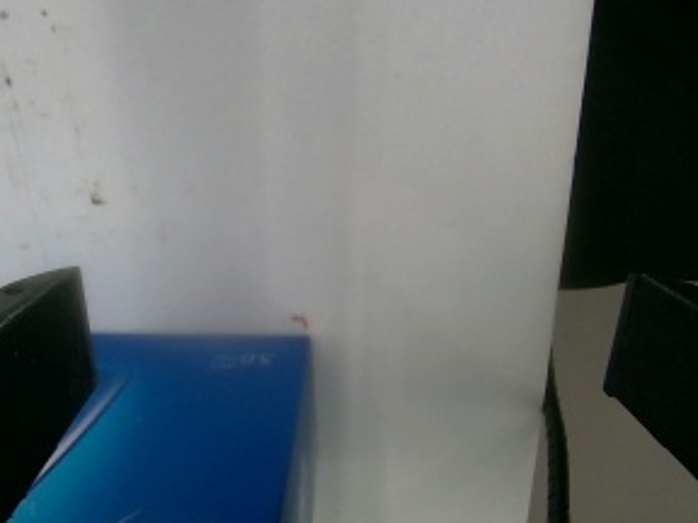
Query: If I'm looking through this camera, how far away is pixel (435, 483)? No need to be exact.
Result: Approximately 36 centimeters.
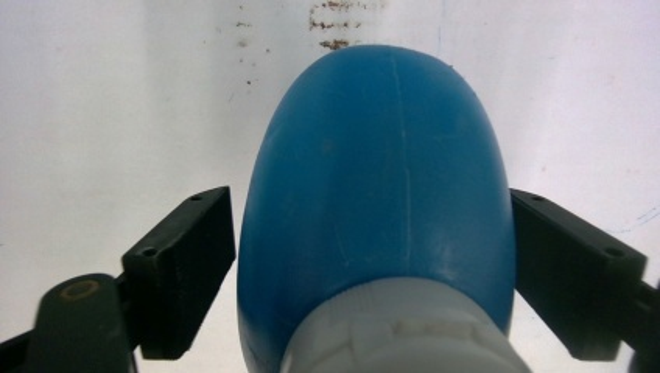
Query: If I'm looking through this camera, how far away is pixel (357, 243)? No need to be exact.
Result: Approximately 7 centimeters.
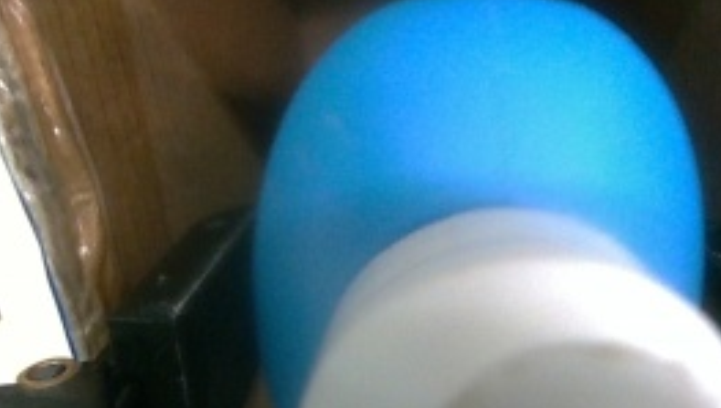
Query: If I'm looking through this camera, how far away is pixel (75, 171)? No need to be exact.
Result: Approximately 7 centimeters.
